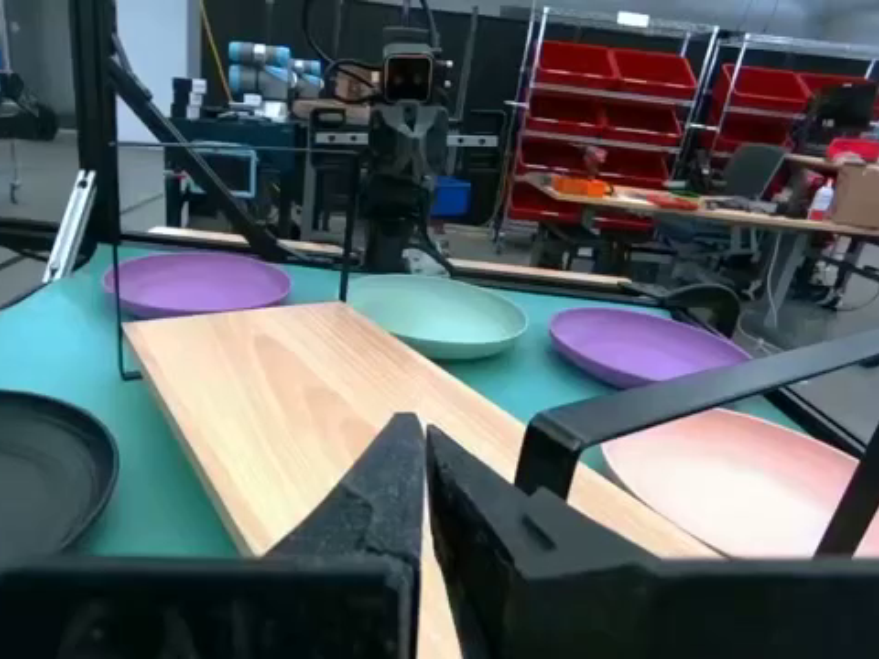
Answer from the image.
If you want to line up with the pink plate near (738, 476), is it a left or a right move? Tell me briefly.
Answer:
To line up with the pink plate near (738, 476), the gripper must shift right.
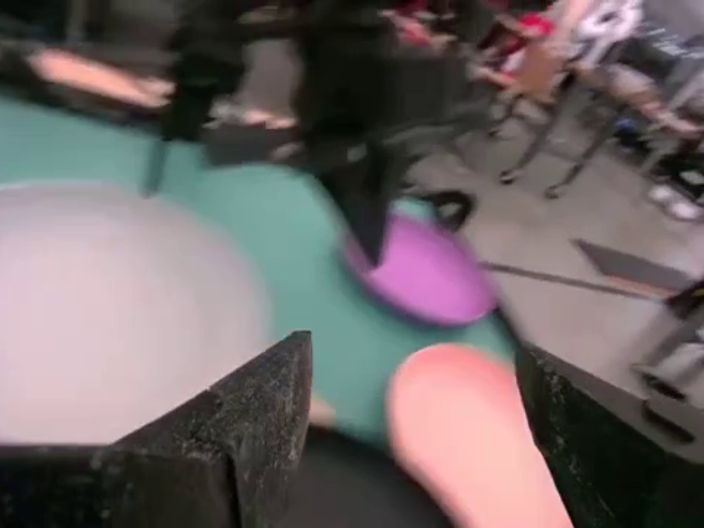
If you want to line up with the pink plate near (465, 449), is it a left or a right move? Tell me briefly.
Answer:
To line up with the pink plate near (465, 449), the gripper must shift right.
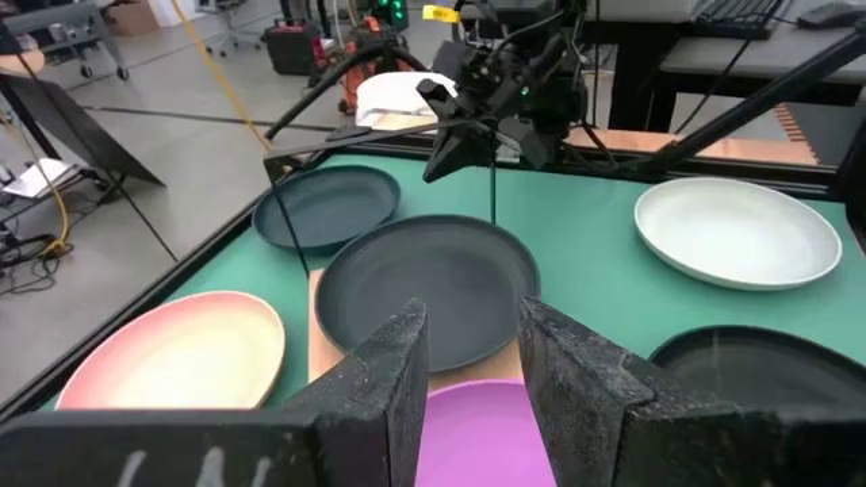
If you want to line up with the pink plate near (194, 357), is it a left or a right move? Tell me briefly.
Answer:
To line up with the pink plate near (194, 357), the gripper must shift left.
